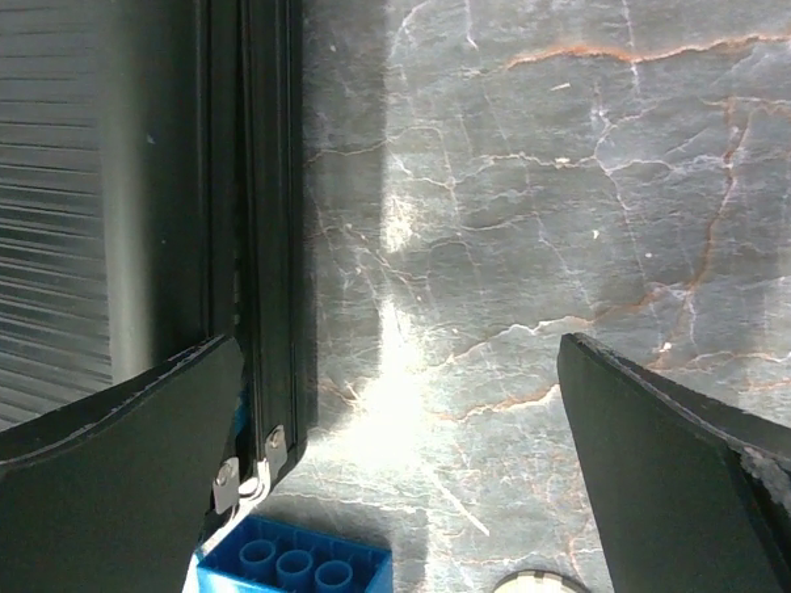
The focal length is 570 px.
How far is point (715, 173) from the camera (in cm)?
14.3
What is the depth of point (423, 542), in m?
0.201
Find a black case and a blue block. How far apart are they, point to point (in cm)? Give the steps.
Black case: pixel (76, 305), depth ≈ 15.8 cm
Blue block: pixel (273, 556), depth ≈ 20.8 cm
Offset in the image plane ≈ 10.5 cm
Depth offset = 20.8 − 15.8 = 5.0 cm
Distance = √(offset in the image plane² + depth offset²) = √(10.5² + 5.0²) = 11.6 cm
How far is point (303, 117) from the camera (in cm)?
18.0
